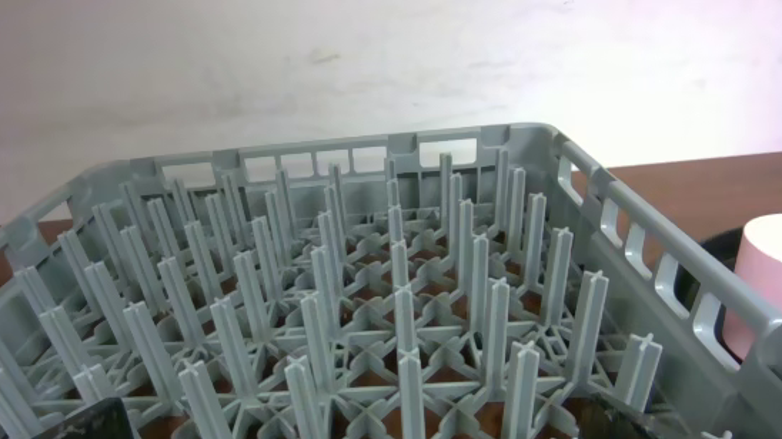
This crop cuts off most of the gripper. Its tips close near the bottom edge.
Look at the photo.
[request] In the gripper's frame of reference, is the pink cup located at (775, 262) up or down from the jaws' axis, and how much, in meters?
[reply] down by 0.043 m
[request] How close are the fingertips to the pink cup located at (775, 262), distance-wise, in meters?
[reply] approximately 0.285 m
